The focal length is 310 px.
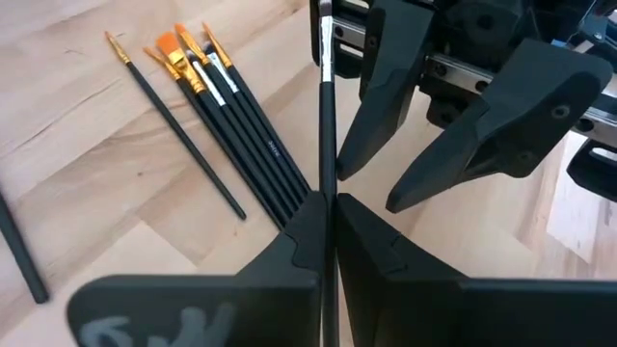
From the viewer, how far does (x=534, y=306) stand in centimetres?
3.3

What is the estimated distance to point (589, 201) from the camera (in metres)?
0.27

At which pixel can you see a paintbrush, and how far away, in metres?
(327, 126), 0.113 metres

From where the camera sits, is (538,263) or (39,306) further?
(538,263)

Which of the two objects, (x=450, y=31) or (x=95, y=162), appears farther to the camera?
(x=95, y=162)

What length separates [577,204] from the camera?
26.7 centimetres

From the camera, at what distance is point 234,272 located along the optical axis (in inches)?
6.71

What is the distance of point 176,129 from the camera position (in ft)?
0.65

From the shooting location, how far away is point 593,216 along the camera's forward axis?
0.27 m

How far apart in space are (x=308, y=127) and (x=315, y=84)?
4.4 cm

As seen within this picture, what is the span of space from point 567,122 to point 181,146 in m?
0.19

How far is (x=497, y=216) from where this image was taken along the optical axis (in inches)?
9.36

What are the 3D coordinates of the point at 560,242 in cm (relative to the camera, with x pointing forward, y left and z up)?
(24.3, -20.0, -5.3)

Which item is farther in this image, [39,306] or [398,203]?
[39,306]

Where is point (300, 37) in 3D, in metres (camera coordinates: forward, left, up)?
(0.270, 0.005, 0.119)

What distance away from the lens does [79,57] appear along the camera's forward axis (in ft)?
0.67

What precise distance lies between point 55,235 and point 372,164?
19.3cm
